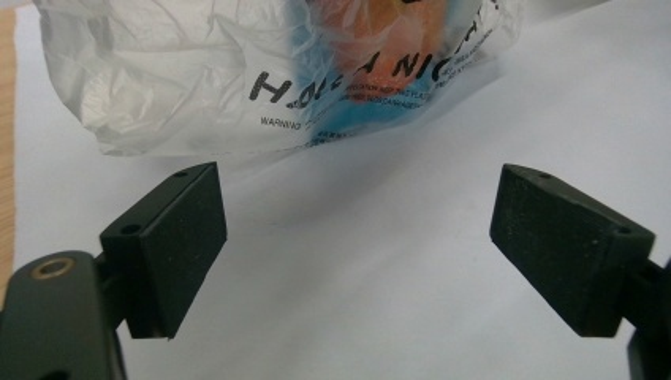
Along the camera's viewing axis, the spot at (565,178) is 192 mm out.
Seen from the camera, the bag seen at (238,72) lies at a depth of 146 mm.
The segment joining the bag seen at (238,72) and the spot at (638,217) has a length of 210 mm.
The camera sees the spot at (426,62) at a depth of 189 mm.
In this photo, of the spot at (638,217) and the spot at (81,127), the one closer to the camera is the spot at (638,217).
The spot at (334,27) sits 148 mm from the camera.
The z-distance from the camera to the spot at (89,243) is 179 mm.
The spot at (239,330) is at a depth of 148 mm.
